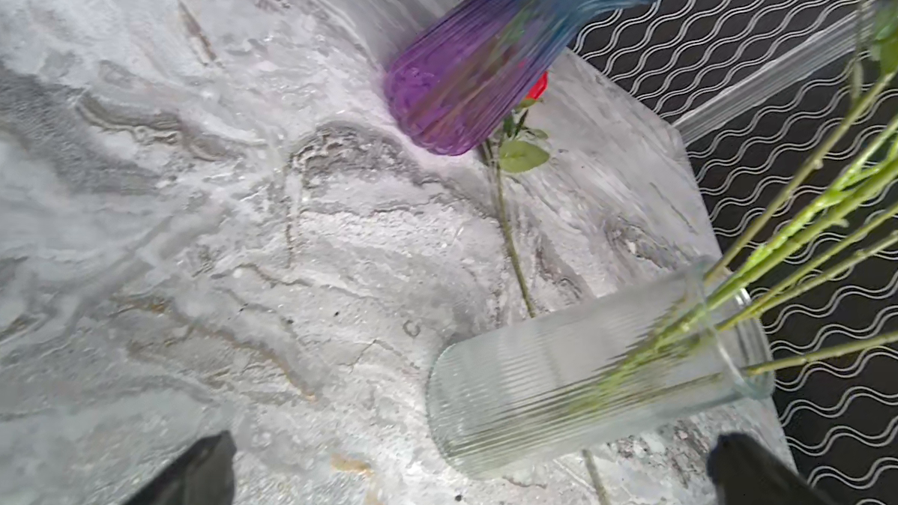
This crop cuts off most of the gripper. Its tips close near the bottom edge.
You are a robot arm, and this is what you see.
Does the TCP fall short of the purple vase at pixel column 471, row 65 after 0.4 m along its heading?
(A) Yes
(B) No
(B)

